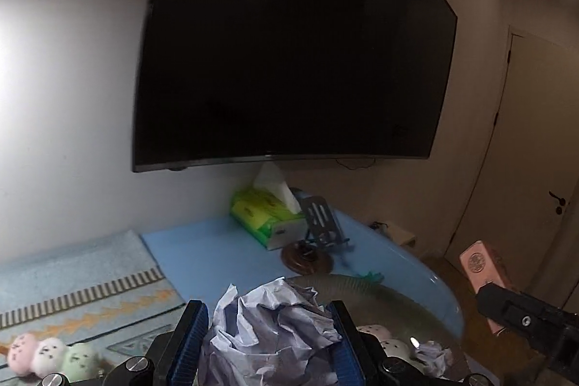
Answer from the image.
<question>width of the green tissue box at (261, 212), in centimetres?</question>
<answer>8.4</answer>
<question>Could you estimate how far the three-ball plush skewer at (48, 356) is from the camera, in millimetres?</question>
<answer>222</answer>
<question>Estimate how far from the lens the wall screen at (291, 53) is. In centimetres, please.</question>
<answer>37.9</answer>
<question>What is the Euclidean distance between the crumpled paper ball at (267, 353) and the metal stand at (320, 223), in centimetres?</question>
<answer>39.6</answer>
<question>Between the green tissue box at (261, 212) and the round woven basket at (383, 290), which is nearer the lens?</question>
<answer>round woven basket</answer>
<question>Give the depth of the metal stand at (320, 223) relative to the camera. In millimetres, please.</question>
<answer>478</answer>
